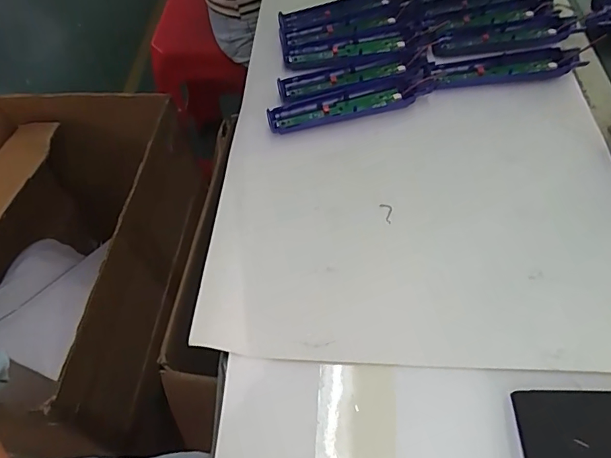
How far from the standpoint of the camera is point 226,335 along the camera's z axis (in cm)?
35.9

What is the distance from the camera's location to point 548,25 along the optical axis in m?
0.584

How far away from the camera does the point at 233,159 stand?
0.488 meters

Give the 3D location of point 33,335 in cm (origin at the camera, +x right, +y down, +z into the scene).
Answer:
(-38.4, 15.1, 67.6)

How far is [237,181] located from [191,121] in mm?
854

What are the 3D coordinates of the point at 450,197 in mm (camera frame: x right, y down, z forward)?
(133, -29, 439)

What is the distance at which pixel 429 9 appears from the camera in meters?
0.611

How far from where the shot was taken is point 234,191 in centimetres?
45.6

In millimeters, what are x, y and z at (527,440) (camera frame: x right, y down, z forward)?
(148, 141, 319)

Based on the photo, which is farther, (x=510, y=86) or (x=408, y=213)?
(x=510, y=86)

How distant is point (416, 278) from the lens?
39.8cm

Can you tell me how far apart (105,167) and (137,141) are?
0.329 feet

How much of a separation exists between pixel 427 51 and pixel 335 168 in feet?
0.665

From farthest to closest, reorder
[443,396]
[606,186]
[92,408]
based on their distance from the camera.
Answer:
1. [92,408]
2. [606,186]
3. [443,396]

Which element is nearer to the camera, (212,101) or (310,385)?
(310,385)

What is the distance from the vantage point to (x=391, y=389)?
0.346 m

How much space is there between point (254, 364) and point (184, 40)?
0.969 meters

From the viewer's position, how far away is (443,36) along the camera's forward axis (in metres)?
0.577

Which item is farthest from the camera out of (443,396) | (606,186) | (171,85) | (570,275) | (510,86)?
(171,85)

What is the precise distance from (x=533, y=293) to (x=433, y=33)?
0.349 m

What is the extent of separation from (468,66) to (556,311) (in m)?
0.305

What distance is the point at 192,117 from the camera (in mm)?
1247

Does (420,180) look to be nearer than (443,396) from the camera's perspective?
No
